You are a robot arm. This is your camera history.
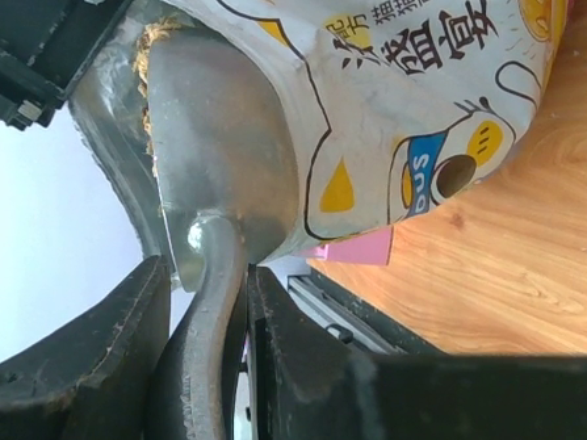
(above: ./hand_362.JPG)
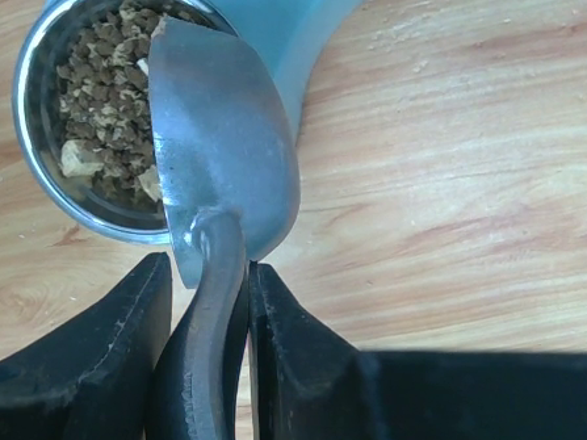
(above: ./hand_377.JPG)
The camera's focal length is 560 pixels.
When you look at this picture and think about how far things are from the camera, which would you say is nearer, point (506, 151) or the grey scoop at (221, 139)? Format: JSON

{"answer": "grey scoop at (221, 139)"}

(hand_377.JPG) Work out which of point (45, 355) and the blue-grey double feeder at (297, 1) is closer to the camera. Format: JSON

{"answer": "point (45, 355)"}

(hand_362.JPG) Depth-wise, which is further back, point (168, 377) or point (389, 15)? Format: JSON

{"answer": "point (389, 15)"}

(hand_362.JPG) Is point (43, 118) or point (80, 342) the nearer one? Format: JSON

{"answer": "point (80, 342)"}

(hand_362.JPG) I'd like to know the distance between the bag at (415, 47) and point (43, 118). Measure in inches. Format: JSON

{"answer_in": 7.0}

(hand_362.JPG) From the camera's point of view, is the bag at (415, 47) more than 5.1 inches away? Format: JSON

{"answer": true}

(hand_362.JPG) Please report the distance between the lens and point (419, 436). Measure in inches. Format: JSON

{"answer_in": 1.3}

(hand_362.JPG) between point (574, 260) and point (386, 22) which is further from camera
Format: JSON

{"answer": "point (574, 260)"}

